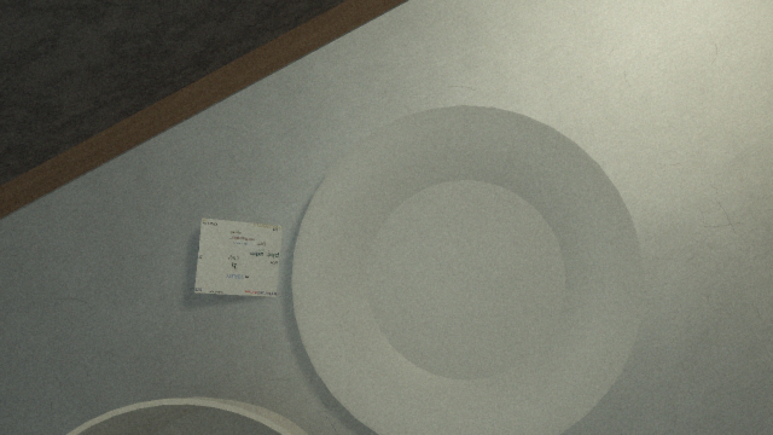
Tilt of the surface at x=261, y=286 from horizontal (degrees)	24
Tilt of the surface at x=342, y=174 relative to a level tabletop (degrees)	10
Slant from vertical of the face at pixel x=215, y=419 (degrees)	90
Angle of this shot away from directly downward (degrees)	4
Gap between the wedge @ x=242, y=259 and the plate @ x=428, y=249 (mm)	20
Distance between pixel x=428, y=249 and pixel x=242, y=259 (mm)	140
